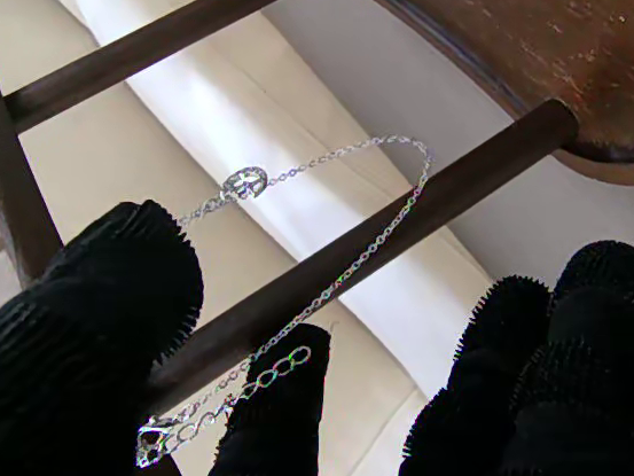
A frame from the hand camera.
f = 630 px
Seen from the camera, which is farther off, the spot at pixel column 310, row 310 or the spot at pixel column 42, row 107?
the spot at pixel column 42, row 107

Seen from the camera, which is farther off, the spot at pixel column 515, row 252 or the spot at pixel column 476, row 160?
the spot at pixel column 515, row 252

Seen from the camera, which is farther off, the spot at pixel column 523, row 56 or the spot at pixel column 386, row 406?
the spot at pixel column 386, row 406

Estimate the distance between the camera and the spot at pixel column 568, row 60.
about 0.162 metres

How far would I have to move to get from the spot at pixel column 523, row 56 to the spot at pixel column 568, row 60 in a straight line?
about 0.018 metres

What's the spatial distance between the spot at pixel column 476, row 160 and the spot at pixel column 515, row 252?
about 0.147 metres

